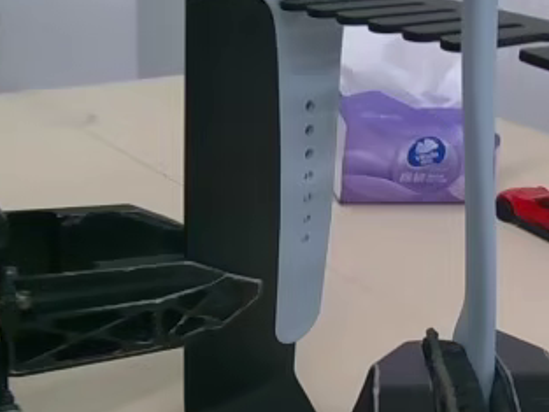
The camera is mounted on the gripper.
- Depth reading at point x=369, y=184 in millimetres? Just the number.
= 483
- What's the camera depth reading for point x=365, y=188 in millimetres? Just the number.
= 484
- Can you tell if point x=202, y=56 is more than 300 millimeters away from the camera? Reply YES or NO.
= NO.
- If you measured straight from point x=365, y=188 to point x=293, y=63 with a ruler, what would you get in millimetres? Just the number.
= 288
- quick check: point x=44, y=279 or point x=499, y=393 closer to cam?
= point x=499, y=393
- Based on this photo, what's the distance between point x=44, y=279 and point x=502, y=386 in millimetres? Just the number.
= 130
